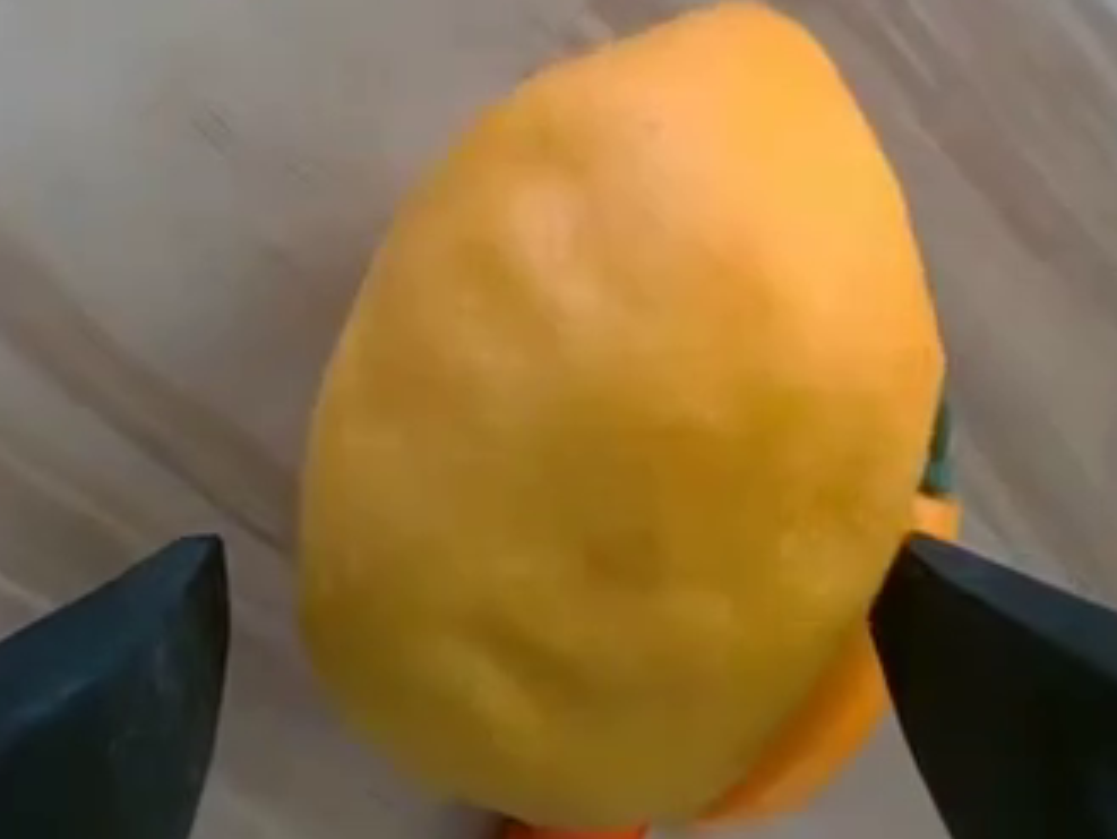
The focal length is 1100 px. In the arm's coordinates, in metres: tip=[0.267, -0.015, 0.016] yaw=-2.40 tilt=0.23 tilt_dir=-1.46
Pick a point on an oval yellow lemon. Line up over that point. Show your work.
Oval yellow lemon: at (616, 426)
Going straight down, the gripper lands at: (575, 581)
Offset right in the image ≈ -0.002 m
Offset up in the image ≈ 0.020 m
Image right, in the arm's axes = (cos(yaw), sin(yaw)) = (cos(-2.40), sin(-2.40)) = (-0.737, -0.675)
Image up, in the arm's axes = (-sin(yaw), cos(yaw)) = (0.675, -0.737)
Move = offset right · image right + offset up · image up = -0.002 · (-0.737, -0.675) + 0.020 · (0.675, -0.737) = (0.015, -0.013) m
Target = tip + move = (0.267, -0.015) + (0.015, -0.013) = (0.282, -0.028) m
Distance to move = √(0.015² + (-0.013)²) = 0.01985 m
Lined up to begin with (within 0.02 m)? 0.01985 < 0.02, so yes
